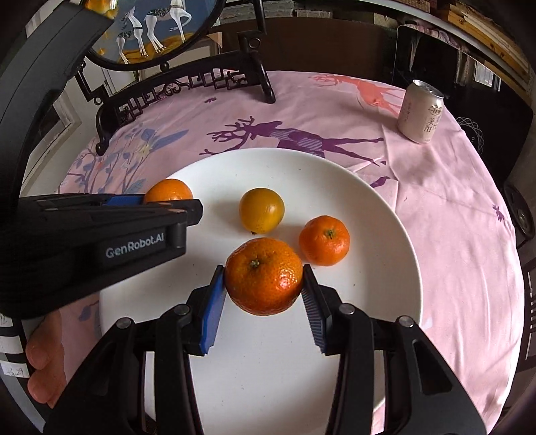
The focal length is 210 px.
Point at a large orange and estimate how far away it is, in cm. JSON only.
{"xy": [263, 271], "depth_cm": 9.8}
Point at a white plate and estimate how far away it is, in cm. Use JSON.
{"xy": [263, 379], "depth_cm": 11.4}
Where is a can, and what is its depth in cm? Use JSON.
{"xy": [421, 110], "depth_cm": 19.6}
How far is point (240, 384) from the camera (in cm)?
11.3
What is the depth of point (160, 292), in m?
0.155
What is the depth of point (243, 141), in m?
0.255
